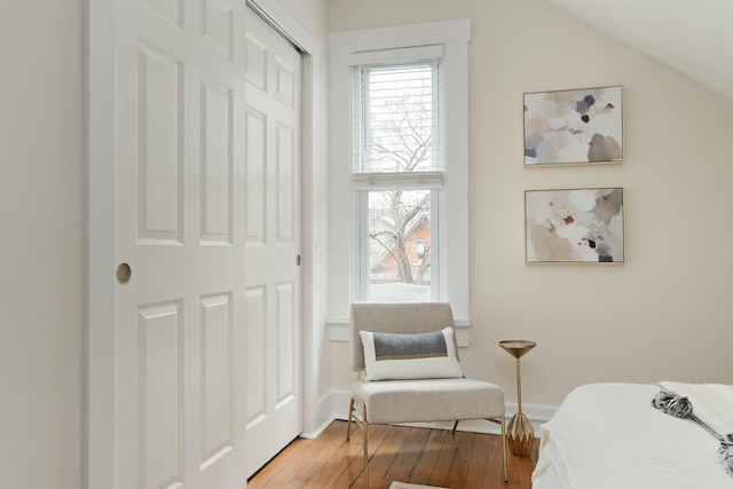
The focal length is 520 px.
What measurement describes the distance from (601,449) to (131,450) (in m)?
1.34

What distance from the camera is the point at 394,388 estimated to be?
2533mm

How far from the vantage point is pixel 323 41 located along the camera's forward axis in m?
3.35

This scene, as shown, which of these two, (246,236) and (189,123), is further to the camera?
(246,236)

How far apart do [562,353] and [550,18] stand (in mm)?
1958

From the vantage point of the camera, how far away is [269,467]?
2.60 m

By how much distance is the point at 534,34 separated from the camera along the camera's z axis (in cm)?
310

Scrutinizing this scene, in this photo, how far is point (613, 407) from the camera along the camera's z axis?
163cm

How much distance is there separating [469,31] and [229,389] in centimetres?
246

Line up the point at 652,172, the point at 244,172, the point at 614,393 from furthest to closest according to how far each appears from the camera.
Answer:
the point at 652,172
the point at 244,172
the point at 614,393

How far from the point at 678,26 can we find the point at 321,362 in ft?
8.53

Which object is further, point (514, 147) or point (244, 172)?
point (514, 147)

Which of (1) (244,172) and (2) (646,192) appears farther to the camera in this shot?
(2) (646,192)

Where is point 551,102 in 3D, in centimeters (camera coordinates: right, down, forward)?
(108, -83, 305)

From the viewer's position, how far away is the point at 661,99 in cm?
292

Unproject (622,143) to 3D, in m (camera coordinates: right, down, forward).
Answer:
(1.44, -0.57, 2.95)

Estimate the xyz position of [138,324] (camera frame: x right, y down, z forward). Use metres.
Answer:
(-0.71, 0.25, 1.62)

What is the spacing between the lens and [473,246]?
3.20 metres

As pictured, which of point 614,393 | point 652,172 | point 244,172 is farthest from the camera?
point 652,172

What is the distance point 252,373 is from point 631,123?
246cm

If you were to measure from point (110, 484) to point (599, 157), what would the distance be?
9.15 feet

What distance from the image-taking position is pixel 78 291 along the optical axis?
1.39m

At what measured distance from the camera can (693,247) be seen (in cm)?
289
